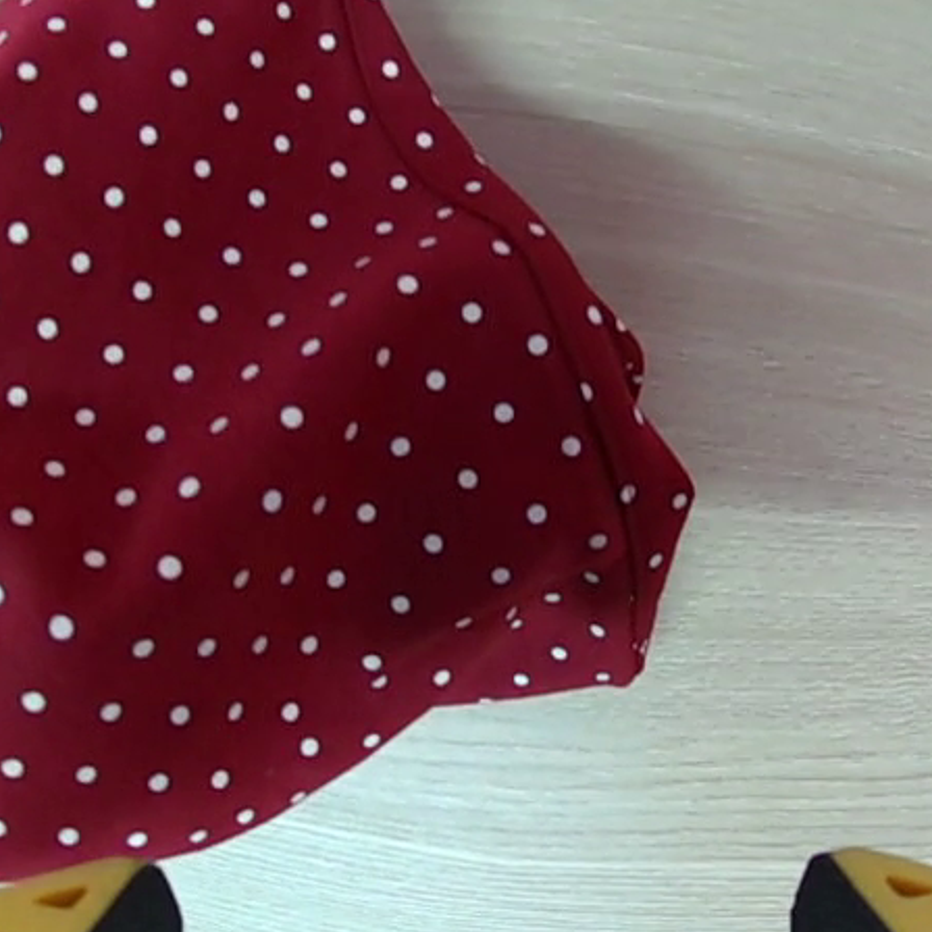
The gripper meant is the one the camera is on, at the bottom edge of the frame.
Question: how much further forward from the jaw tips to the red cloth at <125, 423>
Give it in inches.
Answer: Approx. 3.7 in.

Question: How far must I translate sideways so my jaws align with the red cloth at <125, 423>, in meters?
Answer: That's 0.070 m to the left.

